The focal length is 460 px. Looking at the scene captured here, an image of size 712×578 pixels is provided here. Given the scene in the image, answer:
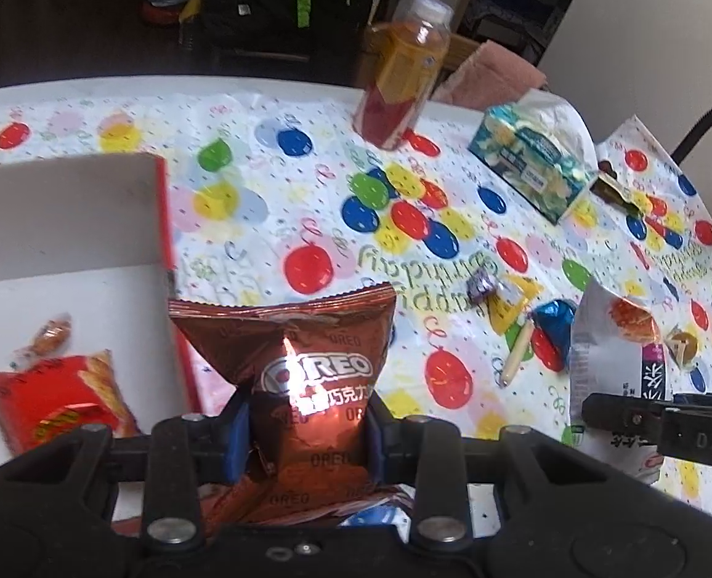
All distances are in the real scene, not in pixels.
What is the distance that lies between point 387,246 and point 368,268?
4.1 cm

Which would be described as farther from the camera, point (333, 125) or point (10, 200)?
point (333, 125)

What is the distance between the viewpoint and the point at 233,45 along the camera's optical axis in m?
1.637

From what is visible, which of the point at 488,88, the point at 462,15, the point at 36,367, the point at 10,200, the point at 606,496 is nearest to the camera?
the point at 606,496

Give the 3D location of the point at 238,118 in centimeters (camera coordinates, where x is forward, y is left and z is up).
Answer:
(47.2, 12.7, 18.9)

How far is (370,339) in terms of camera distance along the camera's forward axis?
5.46 inches

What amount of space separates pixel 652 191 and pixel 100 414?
2.737ft

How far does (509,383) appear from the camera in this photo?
36.8cm

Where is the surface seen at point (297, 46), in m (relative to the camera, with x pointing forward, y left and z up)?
(1.745, 0.229, 1.029)

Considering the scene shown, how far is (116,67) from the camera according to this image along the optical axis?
1.660 metres

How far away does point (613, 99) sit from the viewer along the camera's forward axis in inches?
36.97

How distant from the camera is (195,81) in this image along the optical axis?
496mm

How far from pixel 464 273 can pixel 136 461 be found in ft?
1.275

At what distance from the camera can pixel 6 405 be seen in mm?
192

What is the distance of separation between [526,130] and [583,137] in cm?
7.6

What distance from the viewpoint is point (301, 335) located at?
132 mm

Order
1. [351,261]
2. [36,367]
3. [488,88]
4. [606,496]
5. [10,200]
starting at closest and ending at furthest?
[606,496]
[36,367]
[10,200]
[351,261]
[488,88]

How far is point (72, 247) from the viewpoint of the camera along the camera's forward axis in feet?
0.935

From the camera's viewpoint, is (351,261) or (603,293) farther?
(351,261)

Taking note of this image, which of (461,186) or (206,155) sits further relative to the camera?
(461,186)

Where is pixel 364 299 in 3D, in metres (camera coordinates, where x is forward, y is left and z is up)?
(0.144, -0.003, -0.003)

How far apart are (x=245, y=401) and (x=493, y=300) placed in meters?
0.323

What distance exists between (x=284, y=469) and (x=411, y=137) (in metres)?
0.506
